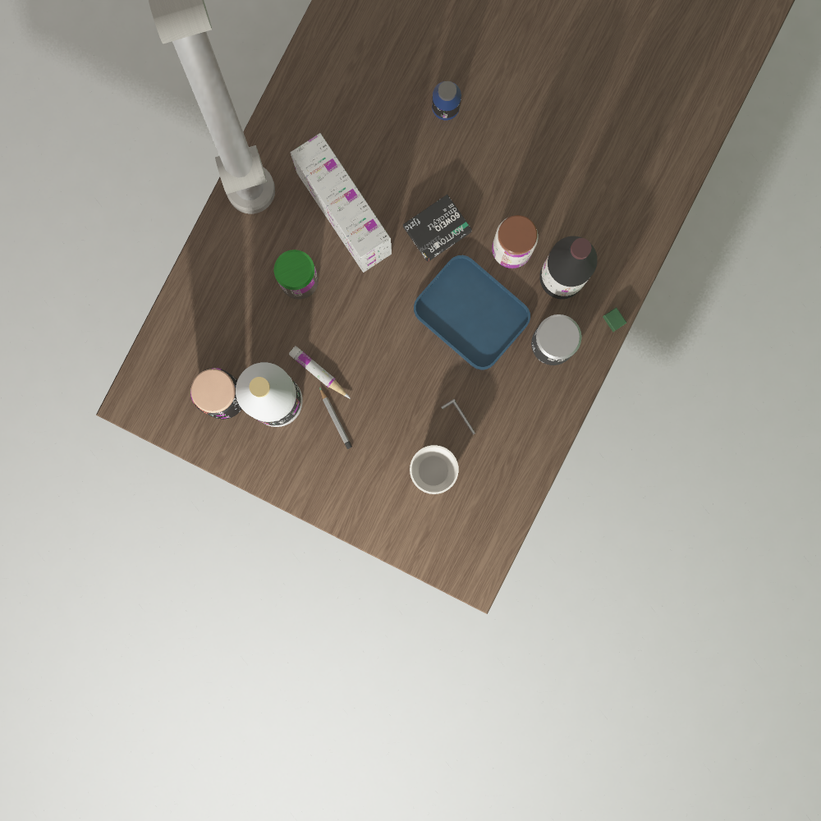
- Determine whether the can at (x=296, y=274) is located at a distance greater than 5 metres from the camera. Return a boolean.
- False
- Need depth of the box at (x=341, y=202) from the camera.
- 2.52 metres.
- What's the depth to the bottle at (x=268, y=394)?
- 2.37 metres.
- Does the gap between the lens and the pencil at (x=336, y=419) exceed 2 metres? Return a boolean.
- True
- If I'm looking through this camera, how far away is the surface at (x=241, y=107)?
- 3.30 metres.
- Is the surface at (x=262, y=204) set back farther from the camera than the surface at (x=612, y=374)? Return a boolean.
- False
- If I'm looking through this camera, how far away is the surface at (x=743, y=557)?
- 3.24 metres.
